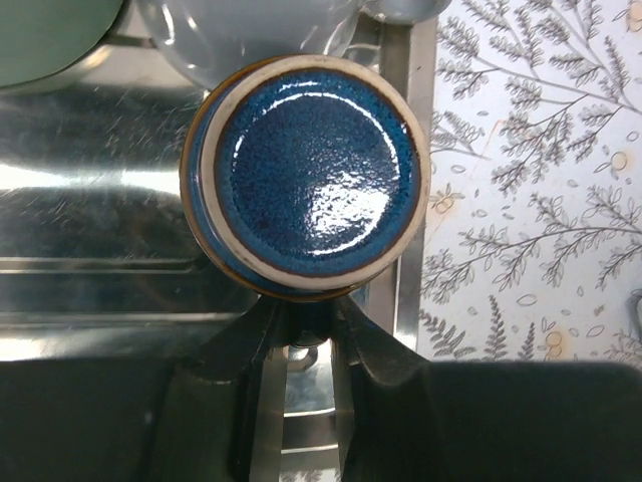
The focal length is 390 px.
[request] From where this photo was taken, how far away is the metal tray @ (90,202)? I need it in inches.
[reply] About 6.0 in.
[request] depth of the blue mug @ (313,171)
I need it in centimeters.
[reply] Maybe 8.8 cm.
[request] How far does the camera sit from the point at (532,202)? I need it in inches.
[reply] 7.3 in.
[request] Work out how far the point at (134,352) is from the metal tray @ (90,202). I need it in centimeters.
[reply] 6.3 cm
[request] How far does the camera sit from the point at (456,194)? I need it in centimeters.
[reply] 17.8 cm from the camera.
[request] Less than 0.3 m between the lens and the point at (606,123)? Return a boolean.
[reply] true
